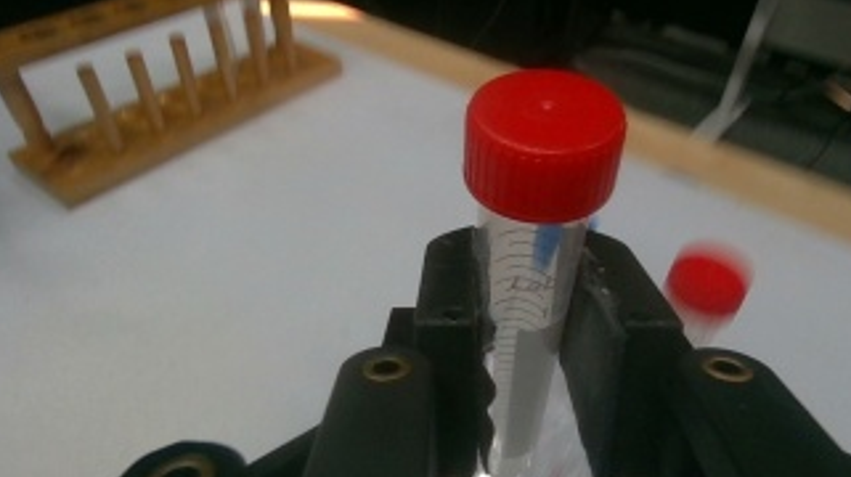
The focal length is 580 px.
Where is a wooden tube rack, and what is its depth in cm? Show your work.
Location: (80, 160)
Edges: (18, 123), (289, 21)
Apparent size = sqrt((289 - 18)^2 + (123 - 21)^2) = 290 px
Actual size ≈ 19.9 cm
Distance = focal length * actual size / apparent size = 580 * 19.9 / 290 = 39.8 cm
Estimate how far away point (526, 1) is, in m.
1.56
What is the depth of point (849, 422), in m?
0.27
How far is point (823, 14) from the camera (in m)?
1.42
